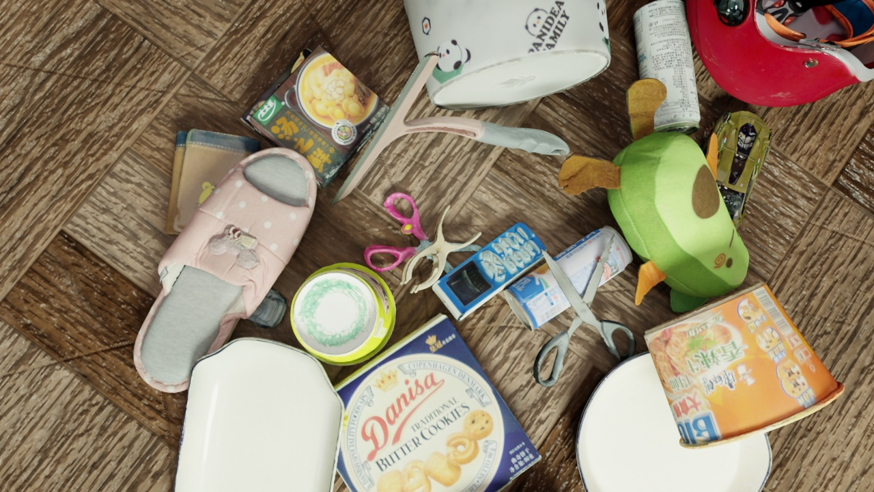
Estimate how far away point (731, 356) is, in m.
0.53
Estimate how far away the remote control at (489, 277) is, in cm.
67.9
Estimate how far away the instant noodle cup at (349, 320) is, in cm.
62.2
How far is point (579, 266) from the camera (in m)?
0.65
